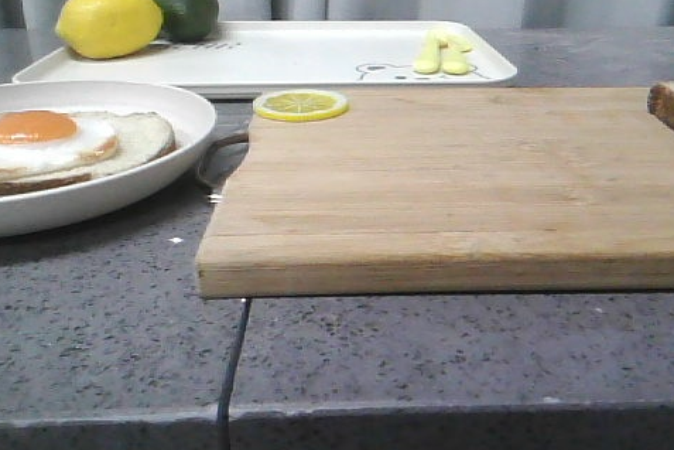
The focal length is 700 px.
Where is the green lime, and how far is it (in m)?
(188, 2), 0.656 m
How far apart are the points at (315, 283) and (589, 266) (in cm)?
10.2
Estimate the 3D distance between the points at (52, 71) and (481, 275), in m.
0.461
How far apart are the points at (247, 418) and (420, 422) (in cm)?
5.1
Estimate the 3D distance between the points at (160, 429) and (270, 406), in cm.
3.3
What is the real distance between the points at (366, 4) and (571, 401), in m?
0.664
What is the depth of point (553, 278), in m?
0.260
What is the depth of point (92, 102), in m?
0.442
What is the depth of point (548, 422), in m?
0.211
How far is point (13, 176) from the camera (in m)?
0.315
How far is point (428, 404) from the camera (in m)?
0.208
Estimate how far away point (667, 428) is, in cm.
21.3
